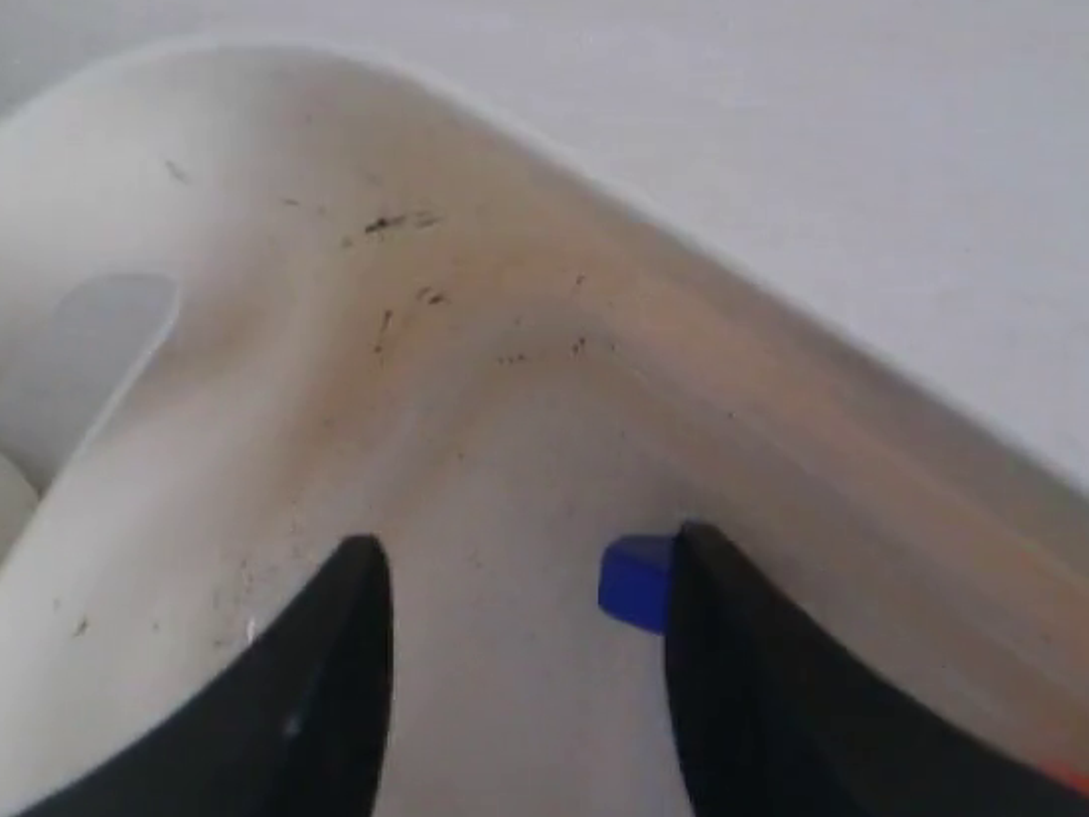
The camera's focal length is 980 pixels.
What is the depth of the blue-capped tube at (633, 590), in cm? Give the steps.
Physical size ≈ 2.1 cm
Opposite edges: (631, 625), (638, 536)
Size in pixels = √((638 - 631)² + (625 - 536)²) = 89 px
Depth = focal length · physical size / size in pixels = 980 · 2.1 / 89 = 23.1 cm
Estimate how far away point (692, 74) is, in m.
0.244
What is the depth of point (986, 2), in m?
0.227
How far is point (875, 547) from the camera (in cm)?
21.7
